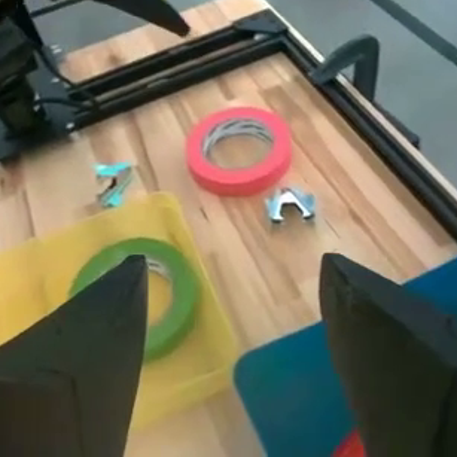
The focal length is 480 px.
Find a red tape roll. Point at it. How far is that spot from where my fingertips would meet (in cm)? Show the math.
Where the fingertips would meet: at (239, 275), depth ≈ 10.9 cm
Red tape roll: at (241, 121), depth ≈ 57.9 cm
Forward = object depth − fingertip depth = 57.9 − 10.9 = 47.0 cm
Right of the fingertips ≈ 4.9 cm
Down from the fingertips ≈ -10.4 cm
Straight-line distance = √(forward² + right² + down²) = √(47.0² + 4.9² + (-10.4)²) = 48.4 cm
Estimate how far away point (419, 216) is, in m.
0.482
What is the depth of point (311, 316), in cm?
43.7
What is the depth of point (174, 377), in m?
0.422
